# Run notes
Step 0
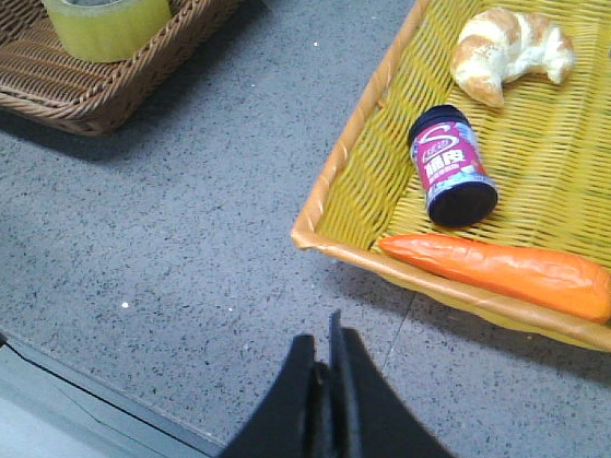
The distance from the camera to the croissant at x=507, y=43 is forty-three centimetres.
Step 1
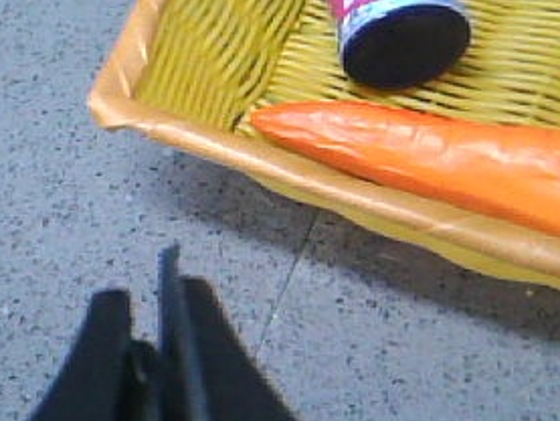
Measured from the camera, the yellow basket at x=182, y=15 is thirty-five centimetres away.
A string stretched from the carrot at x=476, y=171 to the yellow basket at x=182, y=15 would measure eleven centimetres.
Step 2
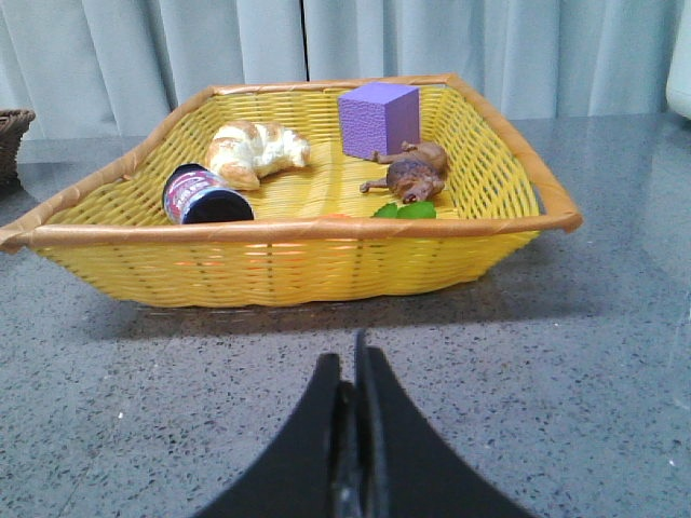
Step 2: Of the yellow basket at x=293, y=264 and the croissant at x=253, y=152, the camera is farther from the croissant.
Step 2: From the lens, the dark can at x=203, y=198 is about thirty-four centimetres away.
